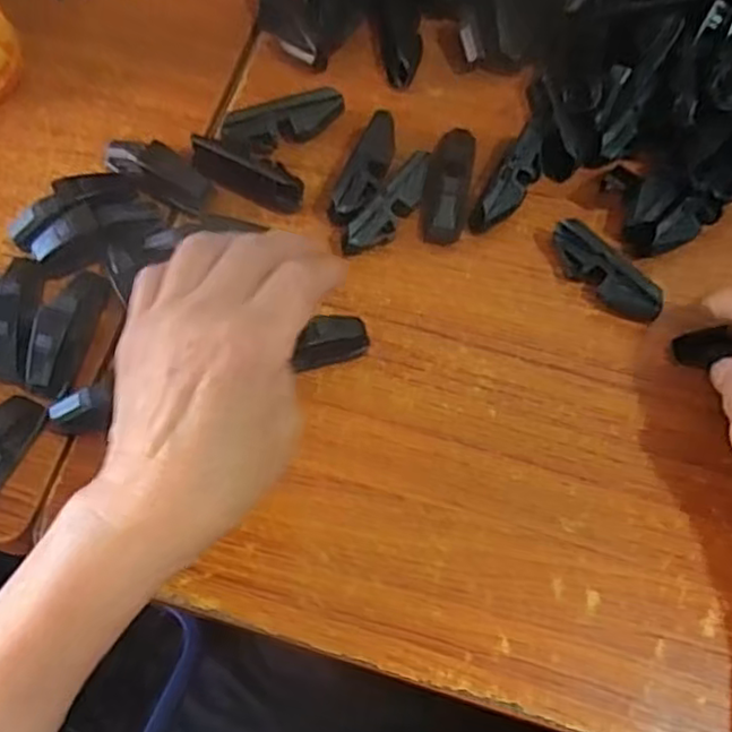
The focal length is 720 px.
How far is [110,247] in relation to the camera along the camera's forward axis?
0.418 meters

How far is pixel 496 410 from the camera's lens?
38.4cm

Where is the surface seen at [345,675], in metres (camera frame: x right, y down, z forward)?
(-0.012, 0.183, 0.397)

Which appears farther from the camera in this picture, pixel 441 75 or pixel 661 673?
pixel 441 75

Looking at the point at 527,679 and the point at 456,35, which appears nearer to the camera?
the point at 527,679

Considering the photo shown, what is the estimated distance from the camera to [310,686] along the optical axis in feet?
1.295

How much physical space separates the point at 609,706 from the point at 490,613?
0.067 m

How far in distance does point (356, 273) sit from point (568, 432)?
5.80 inches

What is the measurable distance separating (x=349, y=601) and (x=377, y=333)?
14.8 centimetres

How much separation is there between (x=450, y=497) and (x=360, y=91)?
10.60 inches

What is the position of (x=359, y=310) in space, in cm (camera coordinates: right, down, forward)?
(-0.4, -2.7, 41.1)

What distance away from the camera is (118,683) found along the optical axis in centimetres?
65.9

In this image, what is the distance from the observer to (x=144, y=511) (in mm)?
268

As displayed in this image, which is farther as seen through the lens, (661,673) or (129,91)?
(129,91)

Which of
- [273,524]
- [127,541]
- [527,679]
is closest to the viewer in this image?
[127,541]

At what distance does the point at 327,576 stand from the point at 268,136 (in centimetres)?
26.3

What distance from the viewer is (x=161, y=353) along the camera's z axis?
0.928 ft

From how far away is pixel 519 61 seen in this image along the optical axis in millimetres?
482

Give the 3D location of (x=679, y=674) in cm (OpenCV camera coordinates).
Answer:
(14.8, 14.6, 32.1)

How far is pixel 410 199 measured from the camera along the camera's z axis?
43.1cm

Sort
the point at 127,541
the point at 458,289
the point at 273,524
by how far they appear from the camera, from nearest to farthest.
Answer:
the point at 127,541
the point at 273,524
the point at 458,289

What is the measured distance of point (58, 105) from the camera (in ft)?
1.589

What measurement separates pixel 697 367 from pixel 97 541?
0.315 m
